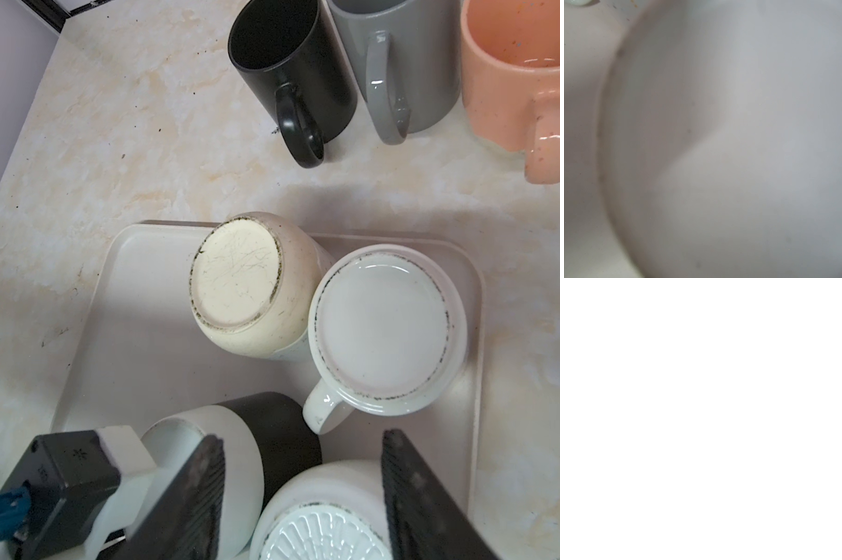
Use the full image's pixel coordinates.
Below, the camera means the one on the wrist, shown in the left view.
1. whats the distance gripper tips -> the black-and-white mug near [275, 418]
Report lengths in inches. Reply in plain English.
The gap is 5.8 in.
